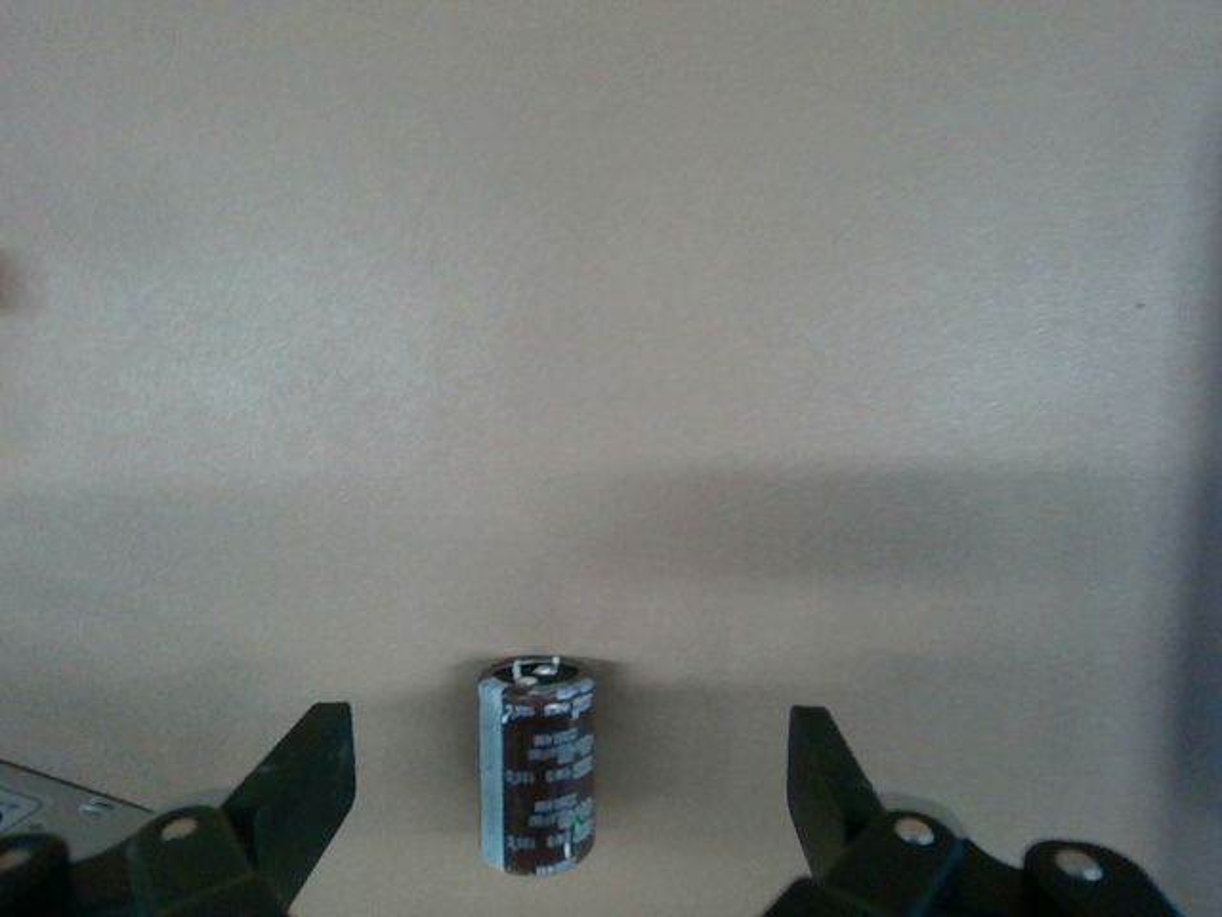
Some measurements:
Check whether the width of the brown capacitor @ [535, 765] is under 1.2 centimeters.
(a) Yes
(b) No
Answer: (b) No
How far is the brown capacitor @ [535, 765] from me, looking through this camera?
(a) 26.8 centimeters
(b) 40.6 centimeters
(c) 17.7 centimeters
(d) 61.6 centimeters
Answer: (c) 17.7 centimeters
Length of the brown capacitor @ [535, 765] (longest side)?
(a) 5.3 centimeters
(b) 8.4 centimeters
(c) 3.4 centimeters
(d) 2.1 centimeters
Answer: (a) 5.3 centimeters
